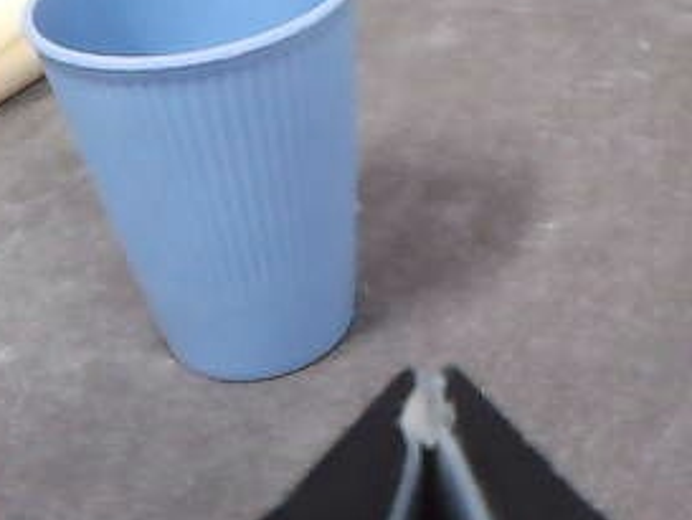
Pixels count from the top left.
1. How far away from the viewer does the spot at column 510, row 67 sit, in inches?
17.7 in
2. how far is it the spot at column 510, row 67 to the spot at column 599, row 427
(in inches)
7.8 in
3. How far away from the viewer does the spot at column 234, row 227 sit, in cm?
28.5 cm
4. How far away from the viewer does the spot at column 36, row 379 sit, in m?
0.336 m
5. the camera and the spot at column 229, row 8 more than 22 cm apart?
yes
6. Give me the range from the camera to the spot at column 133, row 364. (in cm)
33.6 cm
